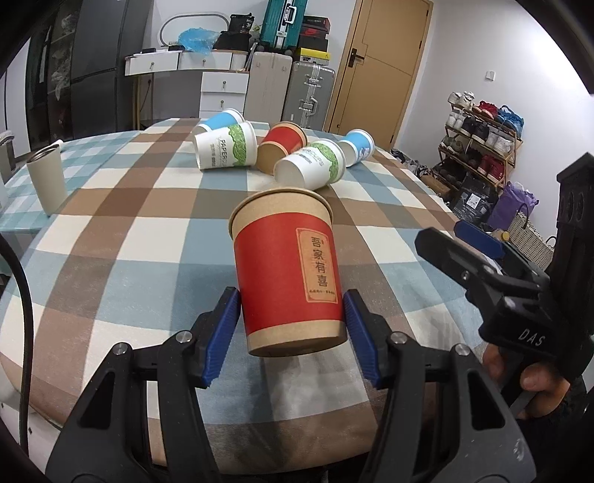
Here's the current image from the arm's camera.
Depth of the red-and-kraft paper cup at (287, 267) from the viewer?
Estimated at 4.7in.
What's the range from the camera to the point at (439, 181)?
The depth is 75.6in.
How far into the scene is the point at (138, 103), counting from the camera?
64.0in from the camera.
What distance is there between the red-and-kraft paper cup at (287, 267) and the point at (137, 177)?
They're about 13.3in apart.
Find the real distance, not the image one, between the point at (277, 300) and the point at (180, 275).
It comes to 4.9in.
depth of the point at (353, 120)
About 98.8in from the camera.
